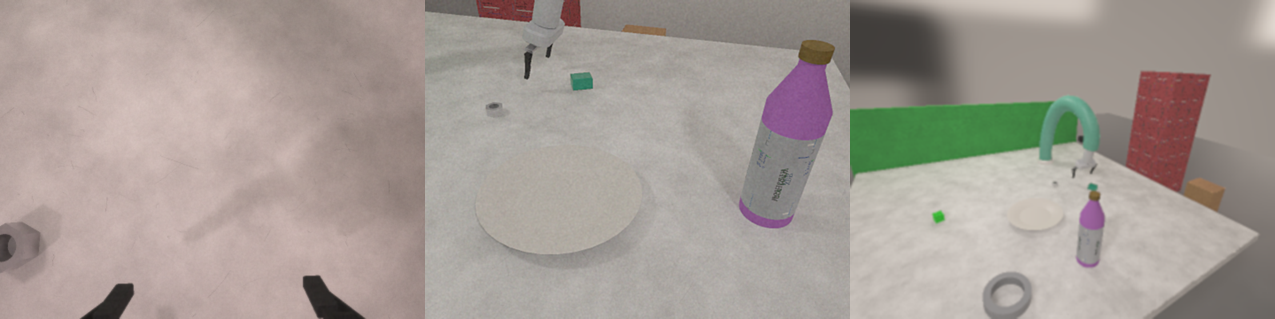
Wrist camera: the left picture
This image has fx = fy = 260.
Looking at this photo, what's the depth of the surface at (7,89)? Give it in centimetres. 21 centimetres
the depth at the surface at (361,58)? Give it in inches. 7 inches
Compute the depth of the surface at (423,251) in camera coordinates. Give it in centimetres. 16 centimetres
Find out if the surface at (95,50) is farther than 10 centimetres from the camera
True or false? True
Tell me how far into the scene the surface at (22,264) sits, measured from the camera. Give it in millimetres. 180 millimetres
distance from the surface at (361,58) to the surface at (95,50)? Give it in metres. 0.20 metres
